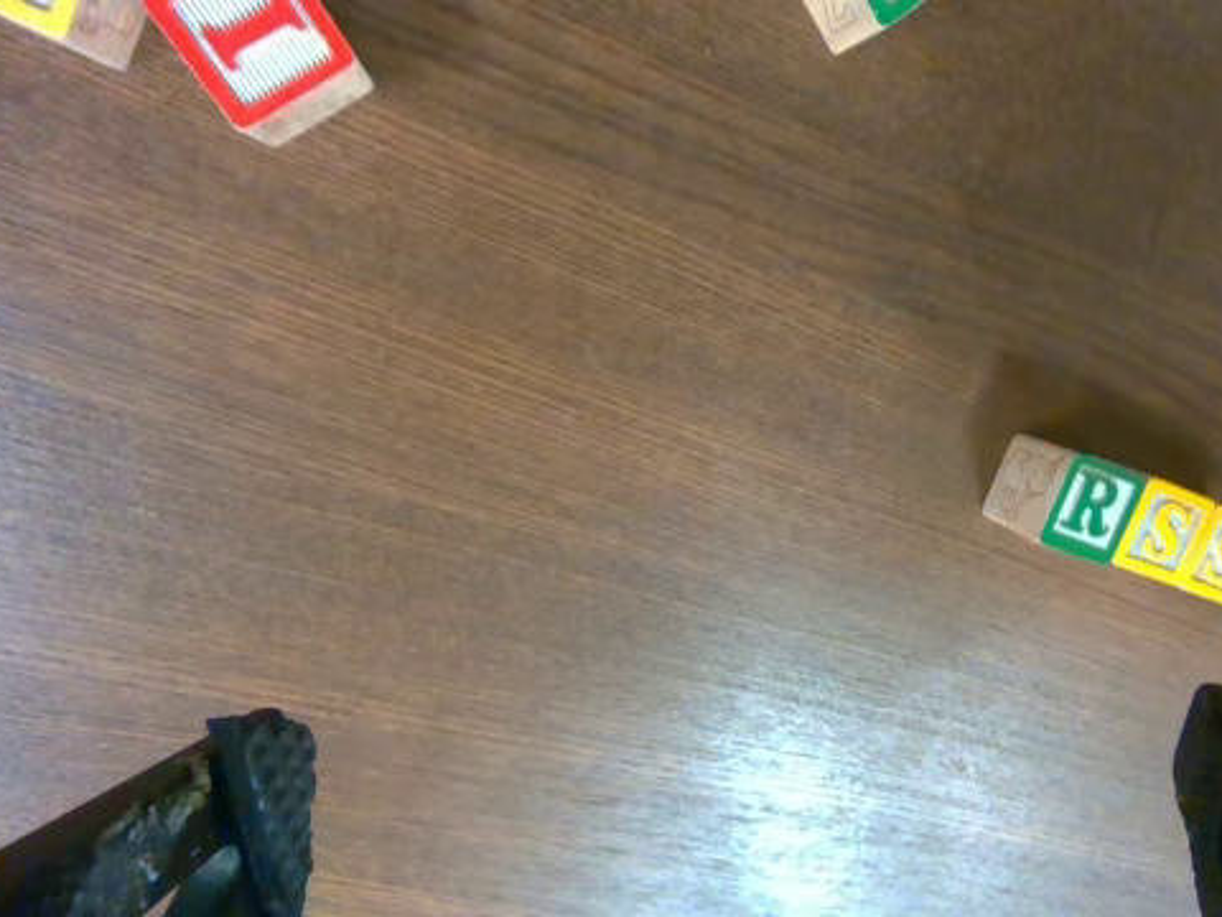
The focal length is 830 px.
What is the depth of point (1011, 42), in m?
0.244
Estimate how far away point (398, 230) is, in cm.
21.3
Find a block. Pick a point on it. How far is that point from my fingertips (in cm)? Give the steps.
Where the fingertips would meet: pixel (710, 753), depth ≈ 9.5 cm
Block: pixel (1019, 500), depth ≈ 26.4 cm
Ahead = object depth − fingertip depth = 26.4 − 9.5 = 16.9 cm
Right of the fingertips ≈ 9.7 cm
Down from the fingertips ≈ -2.1 cm
Distance = √(ahead² + right² + down²) = √(16.9² + 9.7² + (-2.1)²) = 19.6 cm
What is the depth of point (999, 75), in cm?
24.5
